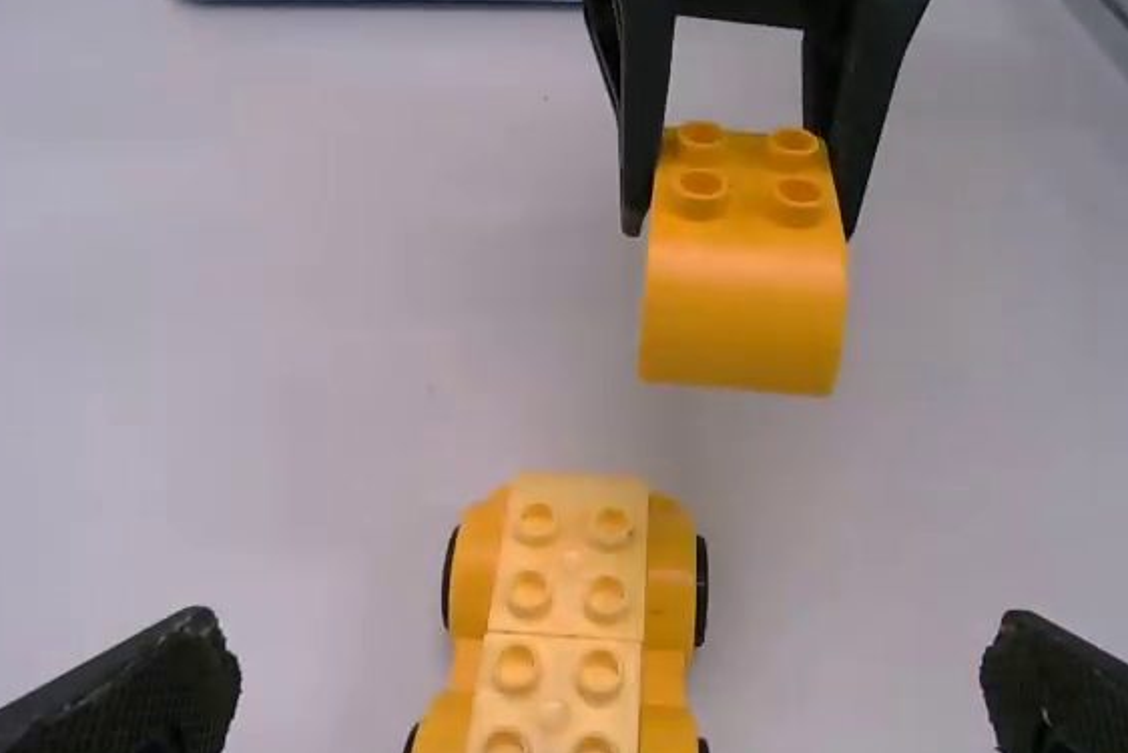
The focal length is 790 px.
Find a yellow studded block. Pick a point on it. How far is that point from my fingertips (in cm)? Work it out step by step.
Where the fingertips would meet: pixel (605, 653), depth ≈ 9.5 cm
Yellow studded block: pixel (747, 249), depth ≈ 12.1 cm
Forward = object depth − fingertip depth = 12.1 − 9.5 = 2.6 cm
Right of the fingertips ≈ 2.2 cm
Down from the fingertips ≈ -5.3 cm
Total distance = √(forward² + right² + down²) = √(2.6² + 2.2² + (-5.3)²) = 6.3 cm
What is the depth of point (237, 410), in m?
0.246
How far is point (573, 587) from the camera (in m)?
0.161
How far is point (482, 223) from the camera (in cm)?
30.8
